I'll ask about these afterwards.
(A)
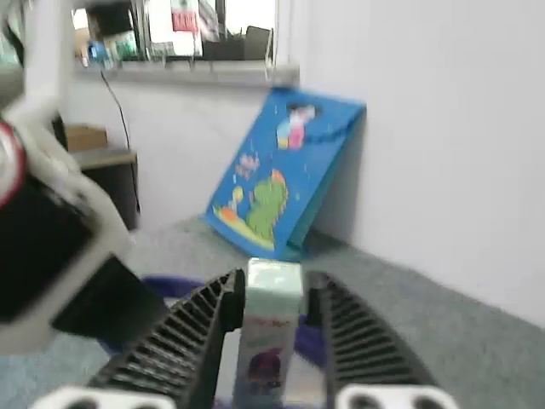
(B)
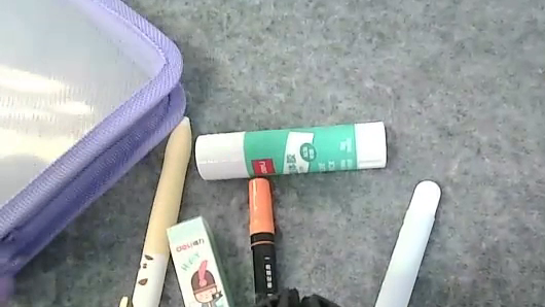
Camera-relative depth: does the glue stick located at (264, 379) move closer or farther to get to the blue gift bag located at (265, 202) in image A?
farther

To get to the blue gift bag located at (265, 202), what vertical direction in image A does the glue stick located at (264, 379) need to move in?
up

